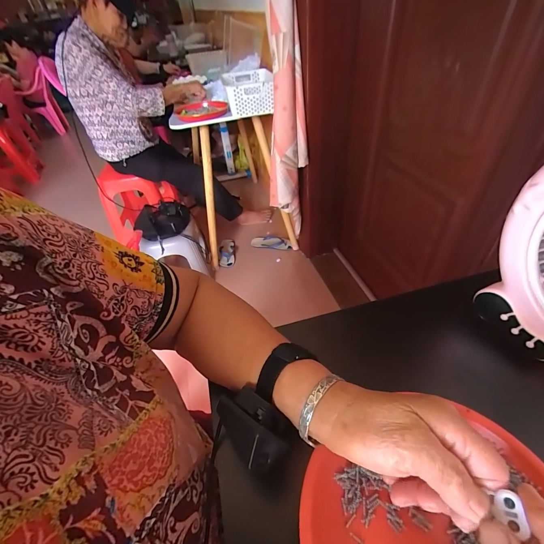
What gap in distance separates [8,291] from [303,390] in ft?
0.65

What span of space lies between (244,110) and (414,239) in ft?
2.69

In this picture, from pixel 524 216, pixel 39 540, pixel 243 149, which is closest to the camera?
pixel 39 540

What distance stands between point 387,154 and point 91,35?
1213 mm

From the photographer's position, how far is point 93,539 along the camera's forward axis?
16.9 centimetres

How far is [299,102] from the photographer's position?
1.08 m

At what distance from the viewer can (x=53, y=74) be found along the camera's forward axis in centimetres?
170.6

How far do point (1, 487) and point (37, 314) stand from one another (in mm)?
89

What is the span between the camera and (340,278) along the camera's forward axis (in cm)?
159.2

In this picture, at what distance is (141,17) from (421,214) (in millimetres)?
1270

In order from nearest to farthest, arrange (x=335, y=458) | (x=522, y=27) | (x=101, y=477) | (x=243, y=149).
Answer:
1. (x=101, y=477)
2. (x=335, y=458)
3. (x=522, y=27)
4. (x=243, y=149)

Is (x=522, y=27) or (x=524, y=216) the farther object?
(x=522, y=27)

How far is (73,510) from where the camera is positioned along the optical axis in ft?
0.54

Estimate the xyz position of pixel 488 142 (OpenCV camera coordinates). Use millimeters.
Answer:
(496, -297, 670)

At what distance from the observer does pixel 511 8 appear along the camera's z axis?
502 millimetres

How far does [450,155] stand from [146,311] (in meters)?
0.84

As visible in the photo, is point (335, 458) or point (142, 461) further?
point (335, 458)

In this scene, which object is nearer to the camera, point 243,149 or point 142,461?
point 142,461

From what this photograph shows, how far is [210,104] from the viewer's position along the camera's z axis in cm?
128.4

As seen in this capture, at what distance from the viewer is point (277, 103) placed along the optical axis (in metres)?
1.10

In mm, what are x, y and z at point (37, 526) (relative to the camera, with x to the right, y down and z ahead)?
(-124, 135, 156)

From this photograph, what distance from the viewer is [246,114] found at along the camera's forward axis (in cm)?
115.3

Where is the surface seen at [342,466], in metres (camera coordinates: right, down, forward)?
(0.060, 0.166, 0.249)
